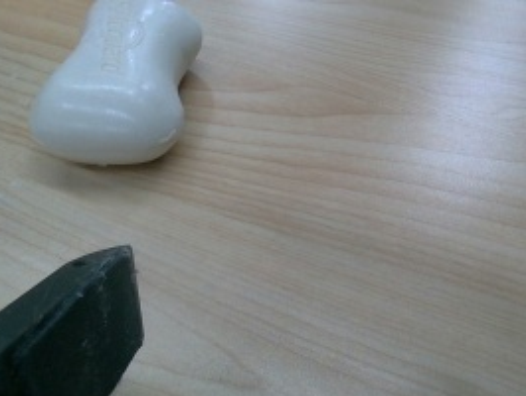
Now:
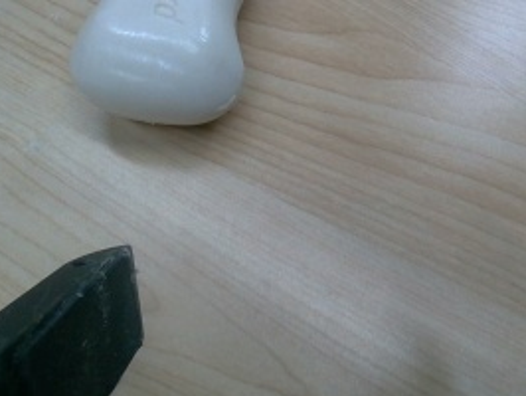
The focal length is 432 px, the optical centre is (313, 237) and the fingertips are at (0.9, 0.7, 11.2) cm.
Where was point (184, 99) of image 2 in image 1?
[128, 134]
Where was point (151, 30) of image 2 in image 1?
[97, 82]
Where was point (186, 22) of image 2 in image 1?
[129, 74]
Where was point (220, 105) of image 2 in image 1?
[162, 138]
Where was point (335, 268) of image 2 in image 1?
[280, 266]
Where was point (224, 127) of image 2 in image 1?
[172, 166]
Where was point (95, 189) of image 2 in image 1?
[51, 225]
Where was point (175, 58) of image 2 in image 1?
[119, 103]
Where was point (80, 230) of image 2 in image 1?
[36, 261]
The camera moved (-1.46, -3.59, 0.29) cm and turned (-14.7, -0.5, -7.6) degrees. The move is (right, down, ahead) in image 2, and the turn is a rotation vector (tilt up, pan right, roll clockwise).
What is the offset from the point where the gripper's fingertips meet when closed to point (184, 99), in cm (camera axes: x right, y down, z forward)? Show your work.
In image 1: (128, 134)
Lens distortion: small
Without the rotation = (128, 134) rotated by (14.7, 0.5, 7.6) degrees = (137, -20)
Shift in y = -20 − 99 = -119 px
Pixels from centre = -20 − 237 = -257 px
Depth = (focal length × move down − pixels from centre × move ahead) / shift = (432 × (-3.59) − (-257) × 0.29) / (-119) = (-1550.88 − (-74.53)) / (-119) = -1476.35 / (-119) = 12.4 cm
Right of the camera = (x − centre x) × depth / focal length = (184 − 313) × 12.4 / 432 = -3.7 cm
Down from the camera = (y − centre y) × depth / focal length = (99 − 237) × 12.4 / 432 = -4.0 cm
From the fingertips = (right, down, depth) − fingertips = (-3.7, -4.0, 12.4) − (0.9, 0.7, 11.2) = (-4.6, -4.7, 1.2) cm
Would the fingertips close on that exact spot? no
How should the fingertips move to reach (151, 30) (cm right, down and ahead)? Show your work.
In image 1: (97, 82)
Lens distortion: small
Without the rotation = (97, 82) rotated by (14.7, 0.5, 7.6) degrees = (103, -91)
Shift in y = -91 − 30 = -121 px
Pixels from centre = -91 − 237 = -328 px
Depth = (focal length × move down − pixels from centre × move ahead) / shift = (432 × (-3.59) − (-328) × 0.29) / (-121) = (-1550.88 − (-95.12)) / (-121) = -1455.76 / (-121) = 12.0 cm
Right of the camera = (x − centre x) × depth / focal length = (151 − 313) × 12.0 / 432 = -4.5 cm
Down from the camera = (y − centre y) × depth / focal length = (30 − 237) × 12.0 / 432 = -5.8 cm
From the fingertips = (right, down, depth) − fingertips = (-4.5, -5.8, 12.0) − (0.9, 0.7, 11.2) = (-5.4, -6.5, 0.8) cm
Would the fingertips close on that exact spot? no
